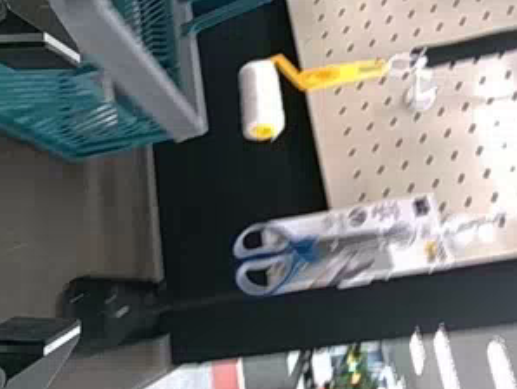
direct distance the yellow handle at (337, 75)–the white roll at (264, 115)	0.09 m.
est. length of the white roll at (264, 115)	0.09 m.
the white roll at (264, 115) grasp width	0.04 m.
